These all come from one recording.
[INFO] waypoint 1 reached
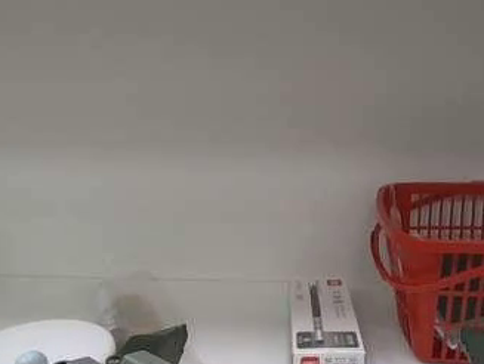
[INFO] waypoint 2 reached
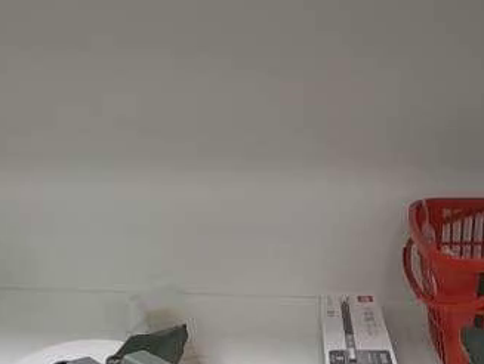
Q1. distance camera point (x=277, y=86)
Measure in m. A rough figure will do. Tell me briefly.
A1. Close to 0.58 m.

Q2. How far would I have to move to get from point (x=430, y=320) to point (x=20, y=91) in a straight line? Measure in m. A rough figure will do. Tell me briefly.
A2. Straight line: 0.48 m.

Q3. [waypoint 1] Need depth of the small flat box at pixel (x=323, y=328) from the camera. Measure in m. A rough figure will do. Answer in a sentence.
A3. Its depth is about 0.49 m.

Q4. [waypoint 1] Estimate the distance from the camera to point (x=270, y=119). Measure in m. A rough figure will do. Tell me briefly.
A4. 0.60 m, roughly.

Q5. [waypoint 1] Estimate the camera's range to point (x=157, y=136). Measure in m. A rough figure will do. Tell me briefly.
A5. Roughly 0.62 m from the viewpoint.

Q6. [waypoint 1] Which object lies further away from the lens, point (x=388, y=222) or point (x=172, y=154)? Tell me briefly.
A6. Point (x=172, y=154).

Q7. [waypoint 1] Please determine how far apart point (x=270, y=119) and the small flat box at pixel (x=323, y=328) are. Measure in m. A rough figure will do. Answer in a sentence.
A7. They're about 0.22 m apart.

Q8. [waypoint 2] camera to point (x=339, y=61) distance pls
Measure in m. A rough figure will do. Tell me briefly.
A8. Approximately 0.57 m.

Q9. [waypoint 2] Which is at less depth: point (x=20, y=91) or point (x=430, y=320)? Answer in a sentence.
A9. I'd say point (x=430, y=320).

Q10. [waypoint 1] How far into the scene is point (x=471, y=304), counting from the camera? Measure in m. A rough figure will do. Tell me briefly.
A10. About 0.43 m.

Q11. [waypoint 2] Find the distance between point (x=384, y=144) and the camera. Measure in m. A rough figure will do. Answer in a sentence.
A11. I'd say 0.58 m.

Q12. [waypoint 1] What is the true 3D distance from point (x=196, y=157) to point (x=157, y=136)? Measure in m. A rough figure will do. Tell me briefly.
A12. Straight line: 0.05 m.

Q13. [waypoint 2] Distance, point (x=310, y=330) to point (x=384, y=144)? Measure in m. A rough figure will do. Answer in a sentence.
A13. They're about 0.20 m apart.

